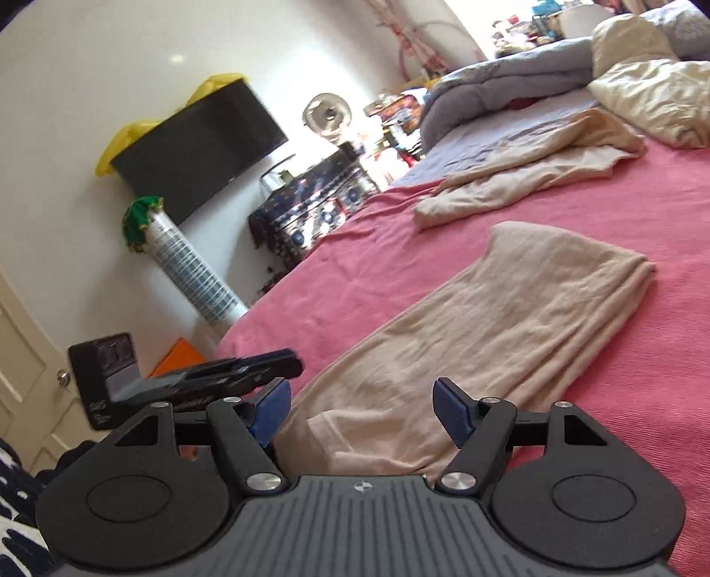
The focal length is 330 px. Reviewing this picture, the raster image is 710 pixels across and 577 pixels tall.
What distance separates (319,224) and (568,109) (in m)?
1.292

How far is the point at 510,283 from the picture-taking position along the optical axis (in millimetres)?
292

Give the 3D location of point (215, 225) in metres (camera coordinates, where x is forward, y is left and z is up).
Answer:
(1.581, 0.772, 0.428)

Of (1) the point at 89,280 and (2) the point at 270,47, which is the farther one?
(2) the point at 270,47

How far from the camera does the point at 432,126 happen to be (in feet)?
3.578

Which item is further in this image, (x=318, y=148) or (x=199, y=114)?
(x=318, y=148)

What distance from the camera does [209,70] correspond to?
143.4cm

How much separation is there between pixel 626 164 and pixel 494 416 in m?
0.481

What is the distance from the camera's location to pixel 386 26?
1950mm

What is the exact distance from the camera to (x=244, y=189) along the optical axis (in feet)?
5.466

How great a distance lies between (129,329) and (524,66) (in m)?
1.955

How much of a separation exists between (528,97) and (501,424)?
1.126 metres

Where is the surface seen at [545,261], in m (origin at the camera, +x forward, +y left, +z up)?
(0.268, -0.165, 0.041)

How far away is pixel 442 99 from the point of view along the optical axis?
101.2 centimetres

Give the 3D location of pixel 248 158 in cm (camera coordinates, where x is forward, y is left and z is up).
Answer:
(158.9, 61.9, 80.0)

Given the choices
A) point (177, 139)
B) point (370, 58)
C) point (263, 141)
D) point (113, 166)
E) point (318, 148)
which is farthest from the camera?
point (370, 58)

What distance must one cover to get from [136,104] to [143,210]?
737 millimetres

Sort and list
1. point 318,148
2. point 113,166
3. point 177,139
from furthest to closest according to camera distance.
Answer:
point 318,148, point 177,139, point 113,166

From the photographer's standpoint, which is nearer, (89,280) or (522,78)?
(522,78)

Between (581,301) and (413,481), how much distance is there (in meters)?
0.231

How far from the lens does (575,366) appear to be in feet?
0.603

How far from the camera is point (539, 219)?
14.19 inches

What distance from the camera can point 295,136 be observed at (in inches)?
71.83
